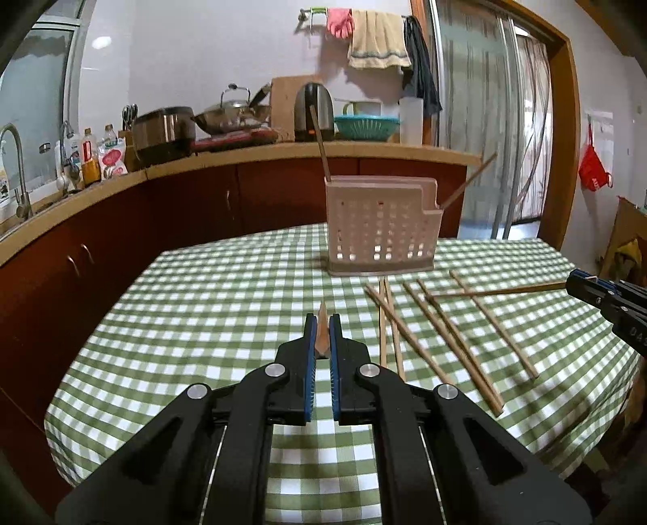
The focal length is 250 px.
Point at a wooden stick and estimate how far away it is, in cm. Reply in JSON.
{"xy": [407, 334], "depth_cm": 27.5}
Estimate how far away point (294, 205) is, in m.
0.751
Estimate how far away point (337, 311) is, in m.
0.322
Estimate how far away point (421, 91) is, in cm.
93.3
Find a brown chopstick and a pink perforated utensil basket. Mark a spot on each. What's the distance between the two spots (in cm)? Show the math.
Brown chopstick: pixel (493, 402), depth ≈ 17.0 cm
Pink perforated utensil basket: pixel (383, 221), depth ≈ 35.2 cm
Difference across the image ≈ 21.0 cm
Depth difference = 35.2 − 17.0 = 18.2 cm
Distance = √(difference across the image² + depth difference²) = √(21.0² + 18.2²) = 27.8 cm
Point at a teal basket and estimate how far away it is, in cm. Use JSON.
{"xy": [354, 126], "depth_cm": 89.9}
